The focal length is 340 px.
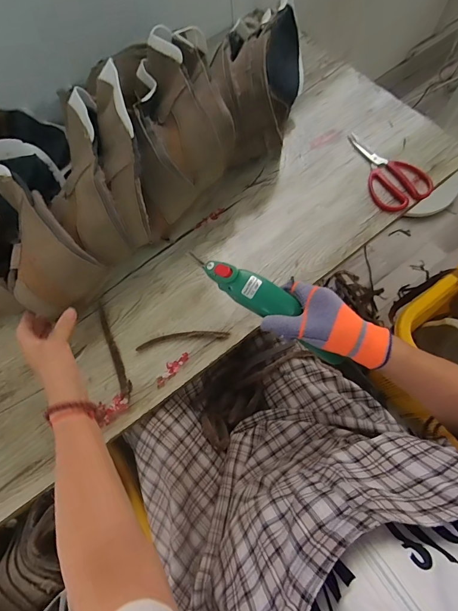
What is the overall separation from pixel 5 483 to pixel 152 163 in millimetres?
496

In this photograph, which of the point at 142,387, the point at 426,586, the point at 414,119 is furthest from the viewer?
the point at 414,119

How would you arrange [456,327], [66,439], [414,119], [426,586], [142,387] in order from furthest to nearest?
1. [456,327]
2. [414,119]
3. [142,387]
4. [66,439]
5. [426,586]

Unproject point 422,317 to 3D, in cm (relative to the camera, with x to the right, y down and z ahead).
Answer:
(51.9, 3.5, 93.5)

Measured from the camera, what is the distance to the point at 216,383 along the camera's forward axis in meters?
0.603

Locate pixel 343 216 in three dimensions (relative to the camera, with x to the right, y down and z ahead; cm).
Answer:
(20.5, -15.7, 63.4)

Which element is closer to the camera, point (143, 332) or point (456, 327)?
point (143, 332)

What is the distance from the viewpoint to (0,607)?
558 mm

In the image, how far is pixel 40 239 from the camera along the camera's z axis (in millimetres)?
452

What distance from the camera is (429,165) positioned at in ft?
2.255

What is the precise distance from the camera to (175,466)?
0.467m

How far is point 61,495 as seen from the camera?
0.346 meters

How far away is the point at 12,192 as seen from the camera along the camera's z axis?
0.480 meters

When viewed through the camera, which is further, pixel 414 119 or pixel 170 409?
pixel 414 119

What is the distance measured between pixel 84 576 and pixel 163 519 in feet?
0.616

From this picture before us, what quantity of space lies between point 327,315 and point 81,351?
0.376 metres

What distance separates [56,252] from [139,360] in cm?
19.5

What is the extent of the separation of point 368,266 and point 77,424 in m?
1.065

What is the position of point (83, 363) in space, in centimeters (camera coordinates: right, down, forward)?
(-22.9, 9.2, 52.6)

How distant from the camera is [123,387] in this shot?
504 millimetres

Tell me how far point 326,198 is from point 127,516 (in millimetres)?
592

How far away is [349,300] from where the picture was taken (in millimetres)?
1122
